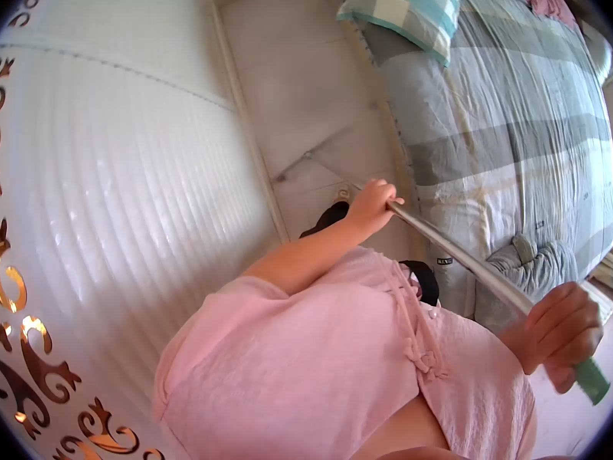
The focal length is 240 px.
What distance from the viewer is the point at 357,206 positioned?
41.8cm

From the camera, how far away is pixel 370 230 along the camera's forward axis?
0.41 metres

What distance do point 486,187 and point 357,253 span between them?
2.143 ft

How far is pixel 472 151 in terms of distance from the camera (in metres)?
0.64

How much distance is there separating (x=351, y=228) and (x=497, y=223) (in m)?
0.74

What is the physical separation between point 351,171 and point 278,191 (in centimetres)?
40.8

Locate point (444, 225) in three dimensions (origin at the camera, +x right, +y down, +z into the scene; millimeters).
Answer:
(501, -13, 749)

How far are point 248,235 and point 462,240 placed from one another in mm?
814

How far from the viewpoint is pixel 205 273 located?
0.53m

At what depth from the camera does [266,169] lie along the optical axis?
4.034ft

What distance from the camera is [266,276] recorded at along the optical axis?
0.38 meters

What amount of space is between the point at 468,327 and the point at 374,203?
0.27 m

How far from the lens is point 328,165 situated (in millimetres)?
1211

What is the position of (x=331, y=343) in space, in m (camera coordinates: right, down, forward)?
(0.020, 0.090, 0.169)

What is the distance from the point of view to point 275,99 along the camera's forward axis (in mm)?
1122

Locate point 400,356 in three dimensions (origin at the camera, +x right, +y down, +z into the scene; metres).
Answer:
(0.079, 0.108, 0.166)

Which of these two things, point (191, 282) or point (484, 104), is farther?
point (484, 104)

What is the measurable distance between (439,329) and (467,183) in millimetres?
689

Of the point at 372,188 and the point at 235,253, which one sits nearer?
the point at 372,188

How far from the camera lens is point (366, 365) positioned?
0.510 ft
